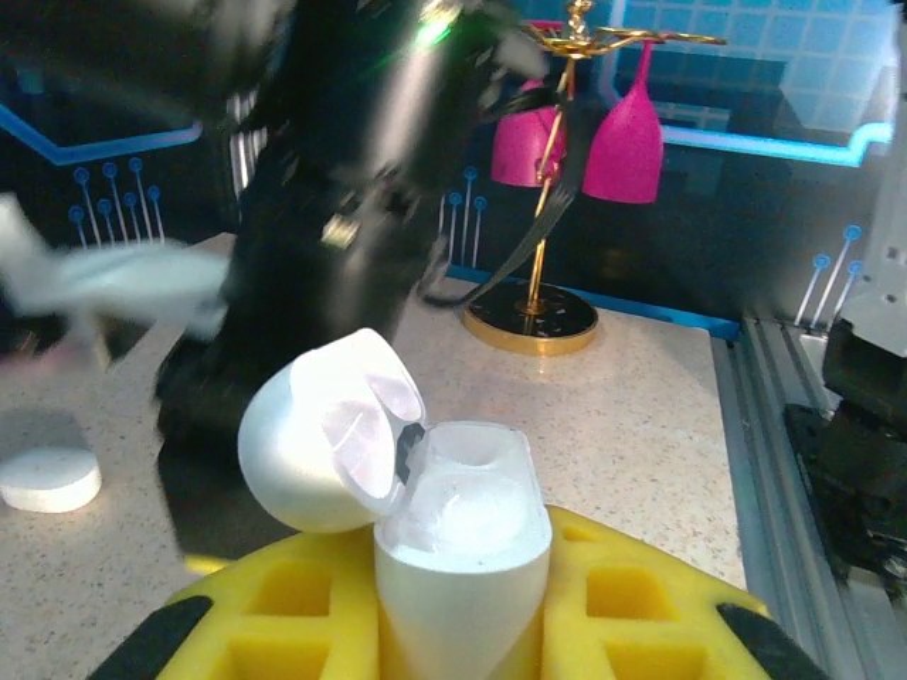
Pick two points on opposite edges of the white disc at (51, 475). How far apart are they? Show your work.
True size ≈ 4.2 cm
Opposite edges: (51, 448), (51, 512)
Size in the image = 512 - 448 = 64 px
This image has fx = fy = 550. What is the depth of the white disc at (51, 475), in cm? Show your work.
Distance = focal length * true size / size in the image = 550 * 4.2 / 64 = 36.1 cm
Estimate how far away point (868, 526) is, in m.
0.378
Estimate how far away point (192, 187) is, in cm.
76.4
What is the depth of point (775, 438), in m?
0.484
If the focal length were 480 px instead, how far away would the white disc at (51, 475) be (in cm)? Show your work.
Distance = focal length * true size / size in the image = 480 * 4.2 / 64 = 31.5 cm
